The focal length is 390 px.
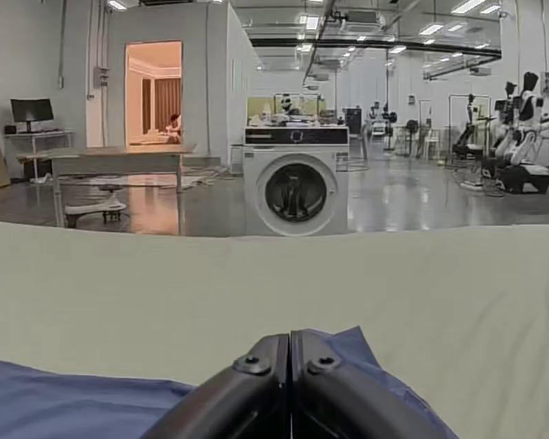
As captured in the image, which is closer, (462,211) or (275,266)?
(275,266)

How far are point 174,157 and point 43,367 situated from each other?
1664mm

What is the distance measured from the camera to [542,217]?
3226mm

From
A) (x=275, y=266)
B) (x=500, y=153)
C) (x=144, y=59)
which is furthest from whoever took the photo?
(x=144, y=59)

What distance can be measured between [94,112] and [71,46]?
1.231 meters

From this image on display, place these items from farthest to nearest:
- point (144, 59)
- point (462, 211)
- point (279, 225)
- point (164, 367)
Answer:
point (144, 59)
point (462, 211)
point (279, 225)
point (164, 367)

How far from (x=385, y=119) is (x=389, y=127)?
0.585 feet

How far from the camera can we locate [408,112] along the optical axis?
7734 mm

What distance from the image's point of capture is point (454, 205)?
3.942 m

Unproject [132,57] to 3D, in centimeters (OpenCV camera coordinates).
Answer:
(-284.4, -310.8, 702.3)

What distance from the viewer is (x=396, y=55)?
24.983ft

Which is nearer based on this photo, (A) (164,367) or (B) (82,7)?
(A) (164,367)

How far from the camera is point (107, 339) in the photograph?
546 mm

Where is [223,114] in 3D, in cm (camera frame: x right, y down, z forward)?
(-90.6, -182.7, 673.0)

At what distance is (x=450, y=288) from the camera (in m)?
0.685

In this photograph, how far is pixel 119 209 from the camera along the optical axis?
129.58 inches

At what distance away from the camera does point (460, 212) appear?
3.663m

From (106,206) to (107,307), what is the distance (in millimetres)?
2827

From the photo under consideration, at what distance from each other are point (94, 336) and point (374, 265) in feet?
1.846

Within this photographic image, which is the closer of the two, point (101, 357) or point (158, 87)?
point (101, 357)

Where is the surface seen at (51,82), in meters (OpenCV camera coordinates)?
(-3.924, -2.259, 5.896)

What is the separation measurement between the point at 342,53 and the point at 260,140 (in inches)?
263.68

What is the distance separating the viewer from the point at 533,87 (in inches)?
159.32
